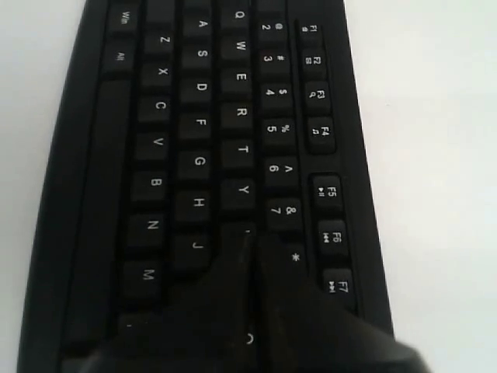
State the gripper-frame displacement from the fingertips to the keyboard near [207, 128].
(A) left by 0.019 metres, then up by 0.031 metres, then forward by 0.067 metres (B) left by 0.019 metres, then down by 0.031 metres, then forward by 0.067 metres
A
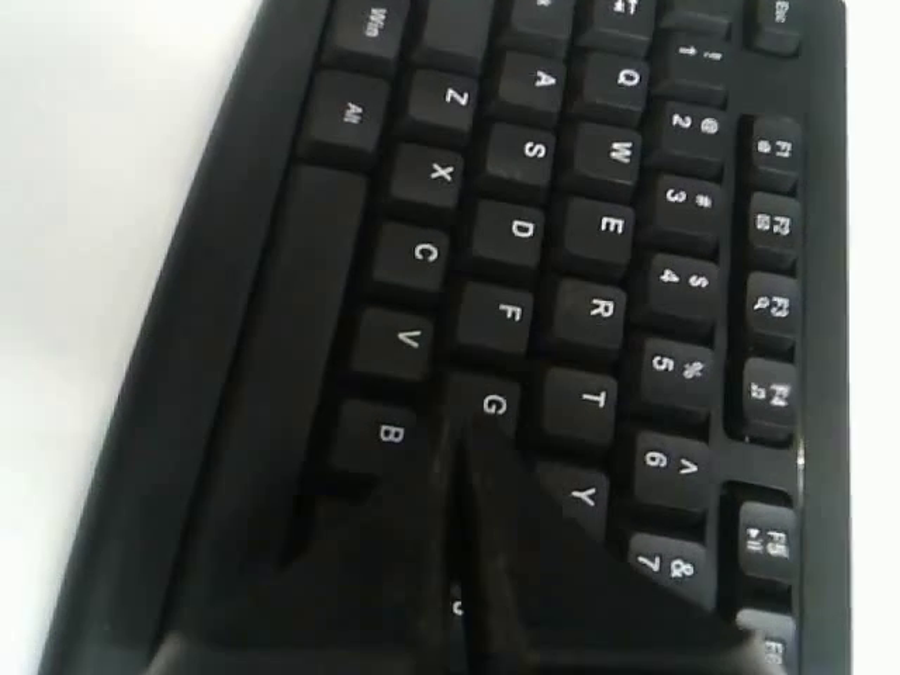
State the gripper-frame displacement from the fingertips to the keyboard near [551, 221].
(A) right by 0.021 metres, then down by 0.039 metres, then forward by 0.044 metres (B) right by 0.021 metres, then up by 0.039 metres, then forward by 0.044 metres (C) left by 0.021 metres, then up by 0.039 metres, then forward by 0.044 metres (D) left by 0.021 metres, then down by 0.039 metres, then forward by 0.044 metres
B
